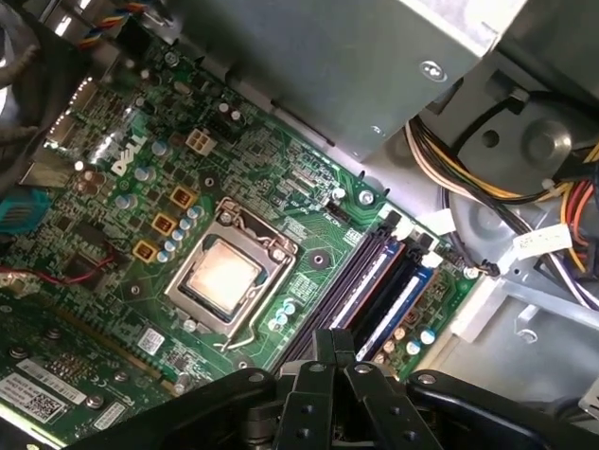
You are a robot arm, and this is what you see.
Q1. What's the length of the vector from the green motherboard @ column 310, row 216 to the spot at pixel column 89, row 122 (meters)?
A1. 0.135 m

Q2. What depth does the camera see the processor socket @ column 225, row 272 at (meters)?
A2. 0.206 m

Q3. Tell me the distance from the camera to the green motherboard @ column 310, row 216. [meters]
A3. 0.209 m

